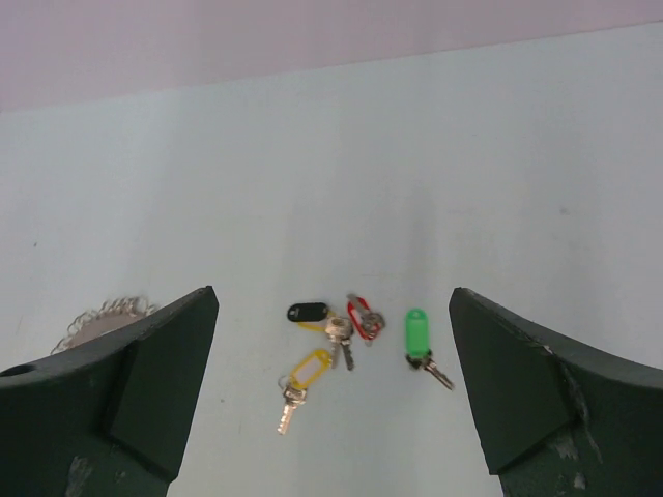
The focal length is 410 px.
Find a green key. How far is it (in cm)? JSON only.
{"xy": [418, 346], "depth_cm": 40.1}
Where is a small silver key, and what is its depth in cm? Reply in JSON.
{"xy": [295, 398], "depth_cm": 41.5}
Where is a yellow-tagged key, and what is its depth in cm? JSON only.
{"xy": [309, 370], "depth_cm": 42.1}
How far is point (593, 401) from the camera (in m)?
0.068
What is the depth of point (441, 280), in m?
0.424
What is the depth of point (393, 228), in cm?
46.1
